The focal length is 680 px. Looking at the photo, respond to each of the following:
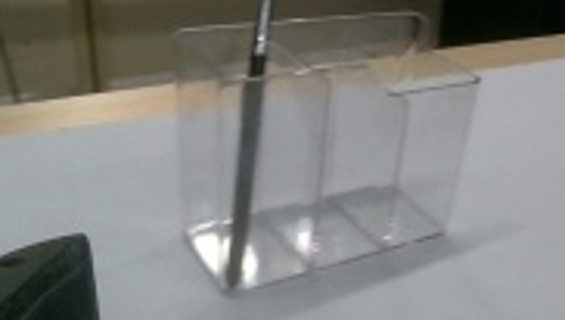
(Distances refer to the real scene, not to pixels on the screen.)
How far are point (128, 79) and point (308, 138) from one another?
1.42 m

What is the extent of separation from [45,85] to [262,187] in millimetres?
1362

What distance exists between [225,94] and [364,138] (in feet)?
0.22

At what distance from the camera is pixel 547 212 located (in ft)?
1.22

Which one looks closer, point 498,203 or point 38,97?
point 498,203

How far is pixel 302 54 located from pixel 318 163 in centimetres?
6.3

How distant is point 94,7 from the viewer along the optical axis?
1.52m

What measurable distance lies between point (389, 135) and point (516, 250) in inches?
4.07

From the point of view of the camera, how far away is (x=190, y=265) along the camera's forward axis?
1.034 ft

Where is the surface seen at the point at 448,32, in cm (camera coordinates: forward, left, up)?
(154.0, -38.3, 29.1)

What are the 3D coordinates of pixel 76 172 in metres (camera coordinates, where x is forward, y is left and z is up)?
(0.385, 0.112, -0.008)

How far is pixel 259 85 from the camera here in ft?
0.83

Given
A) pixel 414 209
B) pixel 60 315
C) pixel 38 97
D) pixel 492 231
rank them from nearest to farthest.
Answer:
pixel 60 315
pixel 414 209
pixel 492 231
pixel 38 97

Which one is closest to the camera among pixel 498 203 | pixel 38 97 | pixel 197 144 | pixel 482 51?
pixel 197 144

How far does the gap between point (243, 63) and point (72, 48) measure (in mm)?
1314

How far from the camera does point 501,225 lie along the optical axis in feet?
1.17

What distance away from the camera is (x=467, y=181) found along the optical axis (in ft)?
1.30

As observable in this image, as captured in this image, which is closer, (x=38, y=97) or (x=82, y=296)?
(x=82, y=296)

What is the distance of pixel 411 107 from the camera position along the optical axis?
0.29 m

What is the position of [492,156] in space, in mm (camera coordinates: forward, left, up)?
(430, -137, 2)

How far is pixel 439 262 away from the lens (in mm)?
325

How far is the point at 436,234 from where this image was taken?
0.34 meters

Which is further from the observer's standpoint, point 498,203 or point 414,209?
point 498,203
